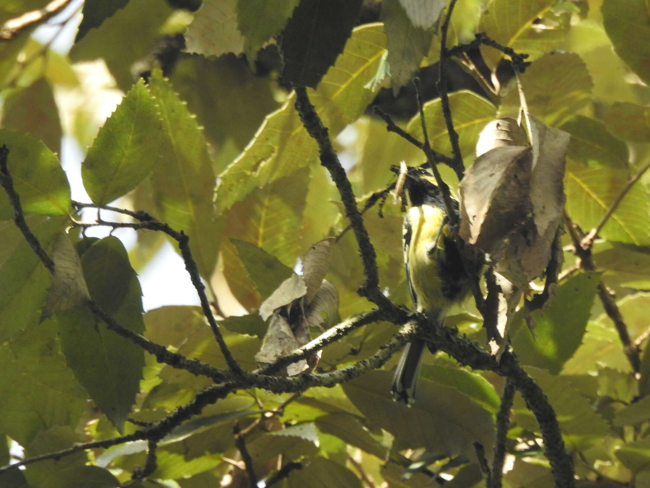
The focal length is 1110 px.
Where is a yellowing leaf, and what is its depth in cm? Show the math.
Position in the image: (287, 127)
Endpoints: (220, 207), (385, 40)
Size in pixels = sqrt((385 - 220)**2 + (207 - 40)**2) = 235 px
Physical size ~ 13.4 cm
Depth = focal length * physical size / size in pixels = 1110 * 13.4 / 235 = 63.3 cm
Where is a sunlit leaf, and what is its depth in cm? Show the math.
Position in the image: (185, 178)
Endpoints: (159, 74), (208, 277)
Size in pixels = sqrt((208 - 159)**2 + (277 - 74)**2) = 209 px
Physical size ~ 12.3 cm
Depth = focal length * physical size / size in pixels = 1110 * 12.3 / 209 = 65.3 cm
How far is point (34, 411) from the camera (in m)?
0.601
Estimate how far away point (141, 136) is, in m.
0.524
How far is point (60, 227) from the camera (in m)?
0.518
